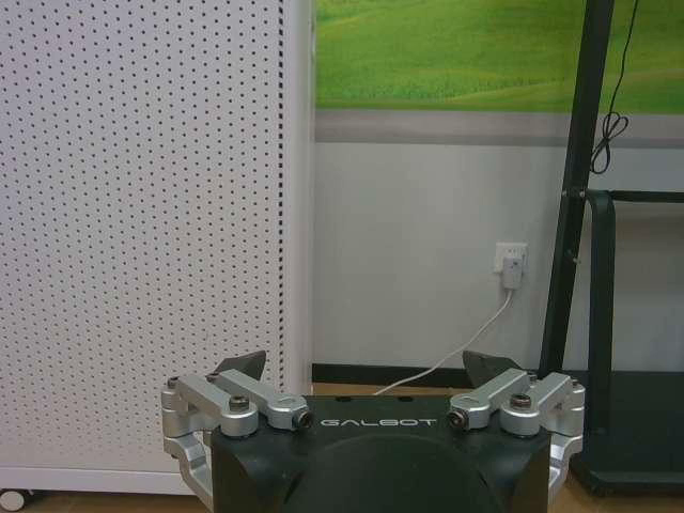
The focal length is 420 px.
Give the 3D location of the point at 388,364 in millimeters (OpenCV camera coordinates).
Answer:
(128, 299, 1240)

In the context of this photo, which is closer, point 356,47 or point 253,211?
point 253,211

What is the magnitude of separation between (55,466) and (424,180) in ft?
3.30

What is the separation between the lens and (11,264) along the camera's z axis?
25.52 inches

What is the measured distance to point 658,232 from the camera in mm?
1136

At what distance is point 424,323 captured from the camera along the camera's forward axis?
3.973ft

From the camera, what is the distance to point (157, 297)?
2.145ft

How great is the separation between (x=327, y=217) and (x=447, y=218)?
32.6cm

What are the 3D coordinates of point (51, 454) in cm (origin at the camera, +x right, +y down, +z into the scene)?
(-50.9, 33.2, 72.3)

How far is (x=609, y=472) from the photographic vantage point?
77.4 centimetres

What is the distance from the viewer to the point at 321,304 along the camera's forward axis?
1.20 meters

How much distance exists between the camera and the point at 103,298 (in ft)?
2.15

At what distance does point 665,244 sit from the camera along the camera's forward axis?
3.746ft

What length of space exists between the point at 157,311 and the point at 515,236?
3.015 ft

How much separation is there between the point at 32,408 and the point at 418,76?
1083 millimetres

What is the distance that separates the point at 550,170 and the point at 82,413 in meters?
1.18

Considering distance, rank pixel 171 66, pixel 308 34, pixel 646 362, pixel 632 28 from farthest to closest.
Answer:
pixel 646 362 > pixel 632 28 > pixel 308 34 > pixel 171 66

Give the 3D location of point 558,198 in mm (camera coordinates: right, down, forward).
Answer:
(573, -175, 1125)

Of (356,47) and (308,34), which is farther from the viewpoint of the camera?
(356,47)

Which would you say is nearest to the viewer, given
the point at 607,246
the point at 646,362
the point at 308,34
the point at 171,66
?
the point at 171,66

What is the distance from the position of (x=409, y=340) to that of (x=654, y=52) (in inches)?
38.13

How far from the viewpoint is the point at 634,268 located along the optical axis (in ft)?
3.80
